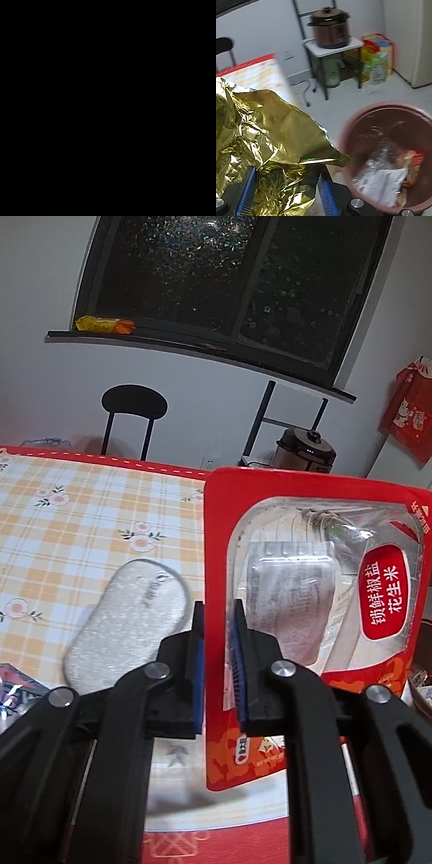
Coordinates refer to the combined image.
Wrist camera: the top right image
measured depth of point 387,189: 34.7 centimeters
farthest of point 373,159 and point 347,72: Point 347,72
point 339,156 to point 313,166 straight line: 1.8 centimeters
Euclidean point 356,47–point 347,72: 40.8 centimeters
point 345,103 range from camera: 143.4 centimeters
far object point 313,166 vs point 356,47: Point 356,47
point 339,156 distance to camera: 10.6 centimeters
direct distance point 345,103–point 387,189: 110.7 centimeters
